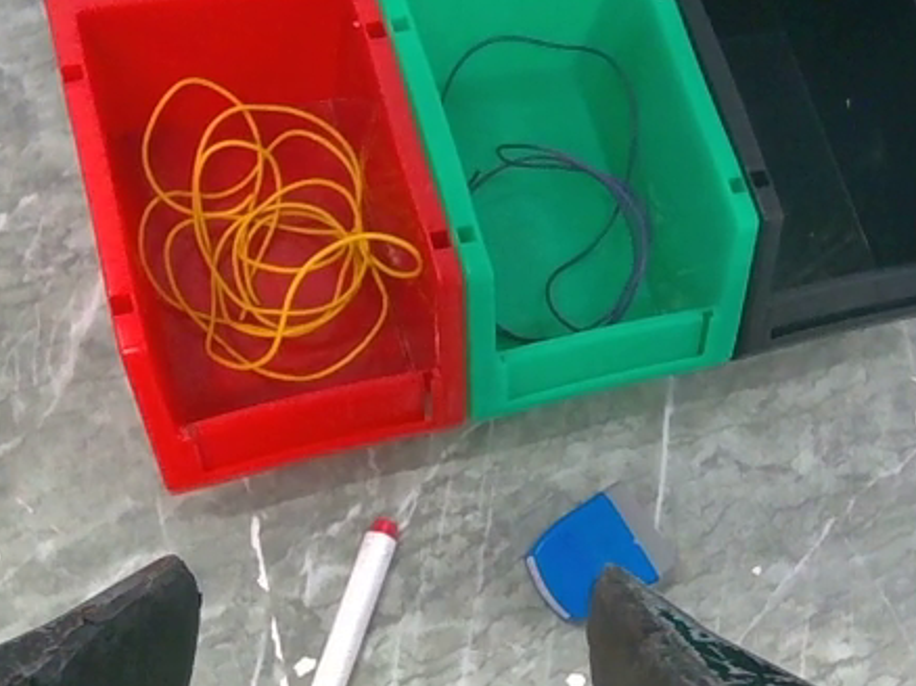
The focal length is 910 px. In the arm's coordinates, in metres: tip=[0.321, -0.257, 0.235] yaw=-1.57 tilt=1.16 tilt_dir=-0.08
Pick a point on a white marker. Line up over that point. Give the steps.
White marker: pixel (339, 655)
Going straight down, the gripper lands at: (306, 660)
Error right in the picture ≈ 0.012 m
Error up in the picture ≈ 0.002 m
Picture right, in the arm's axes = (cos(yaw), sin(yaw)) = (cos(-1.57), sin(-1.57)) = (0.001, -1.000)
Picture up, in the arm's axes = (-sin(yaw), cos(yaw)) = (1.000, 0.001)
Move = error right × picture right + error up × picture up = 0.012 × (0.001, -1.000) + 0.002 × (1.000, 0.001) = (0.002, -0.012) m
New position = tip + move = (0.321, -0.257) + (0.002, -0.012) = (0.323, -0.269) m
Length of the move = √(0.002² + (-0.012)²) = 0.012 m
Already lined up (within 0.02 m)? 0.012 < 0.02, so yes
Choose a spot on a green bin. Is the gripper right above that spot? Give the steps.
Green bin: pixel (548, 99)
Going straight down, the gripper lands at: (306, 660)
Error right in the picture ≈ 0.101 m
Error up in the picture ≈ 0.264 m
Picture right, in the arm's axes = (cos(yaw), sin(yaw)) = (cos(-1.57), sin(-1.57)) = (0.001, -1.000)
Picture up, in the arm's axes = (-sin(yaw), cos(yaw)) = (1.000, 0.001)
Move = error right × picture right + error up × picture up = 0.101 × (0.001, -1.000) + 0.264 × (1.000, 0.001) = (0.264, -0.101) m
New position = tip + move = (0.321, -0.257) + (0.264, -0.101) = (0.585, -0.358) m
Length of the move = √(0.264² + (-0.101)²) = 0.283 m
Lined up (within 0.02 m)? 0.283 ≥ 0.02, so no
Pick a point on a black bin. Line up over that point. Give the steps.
Black bin: pixel (875, 172)
Going straight down, the gripper lands at: (306, 660)
Error right in the picture ≈ 0.257 m
Error up in the picture ≈ 0.233 m
Picture right, in the arm's axes = (cos(yaw), sin(yaw)) = (cos(-1.57), sin(-1.57)) = (0.001, -1.000)
Picture up, in the arm's axes = (-sin(yaw), cos(yaw)) = (1.000, 0.001)
Move = error right × picture right + error up × picture up = 0.257 × (0.001, -1.000) + 0.233 × (1.000, 0.001) = (0.233, -0.257) m
New position = tip + move = (0.321, -0.257) + (0.233, -0.257) = (0.554, -0.514) m
Length of the move = √(0.233² + (-0.257)²) = 0.347 m
Already lined up (within 0.02 m)? 0.347 ≥ 0.02, so no
